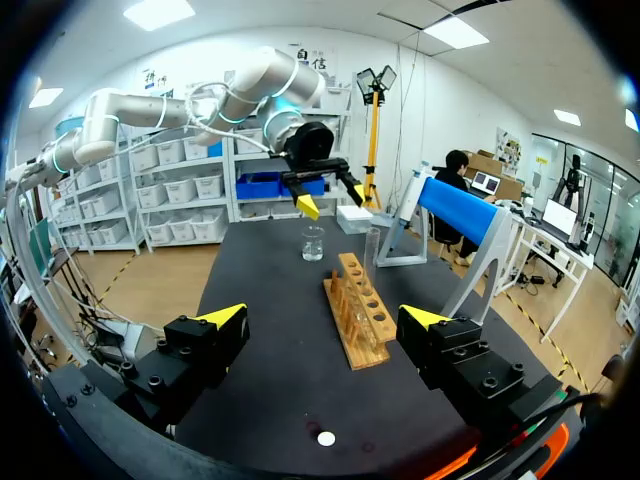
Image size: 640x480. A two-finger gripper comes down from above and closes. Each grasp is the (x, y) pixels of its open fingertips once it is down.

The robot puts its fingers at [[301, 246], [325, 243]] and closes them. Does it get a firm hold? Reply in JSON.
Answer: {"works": true}

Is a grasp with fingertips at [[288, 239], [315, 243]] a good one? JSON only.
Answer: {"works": false, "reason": "slips"}

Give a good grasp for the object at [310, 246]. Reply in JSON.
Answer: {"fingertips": [[297, 243], [325, 247]]}

